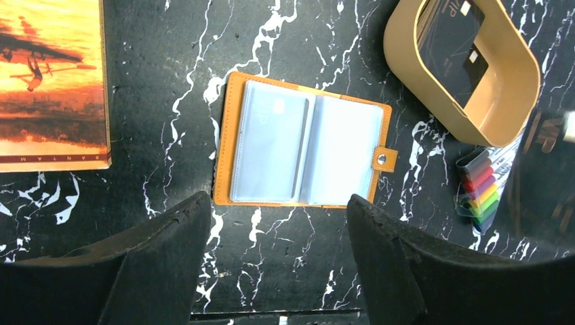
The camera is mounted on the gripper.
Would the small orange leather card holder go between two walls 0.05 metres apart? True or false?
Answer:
False
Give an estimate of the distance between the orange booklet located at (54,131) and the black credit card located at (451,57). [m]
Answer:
0.317 metres
